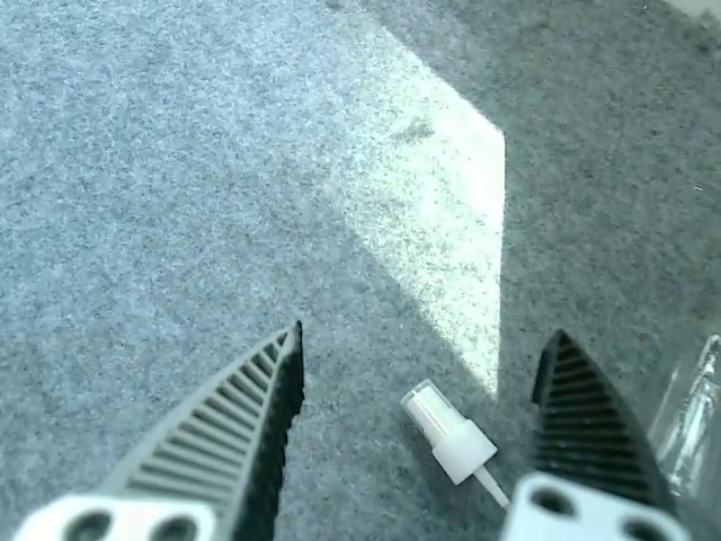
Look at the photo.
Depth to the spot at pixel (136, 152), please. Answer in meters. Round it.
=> 0.25 meters
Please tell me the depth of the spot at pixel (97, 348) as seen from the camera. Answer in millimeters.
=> 210 millimeters
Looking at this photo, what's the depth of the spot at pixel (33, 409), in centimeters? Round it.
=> 20 centimeters
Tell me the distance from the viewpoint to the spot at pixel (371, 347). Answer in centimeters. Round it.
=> 22 centimeters
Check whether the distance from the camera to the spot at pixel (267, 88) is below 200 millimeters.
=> No
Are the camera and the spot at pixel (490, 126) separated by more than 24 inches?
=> No
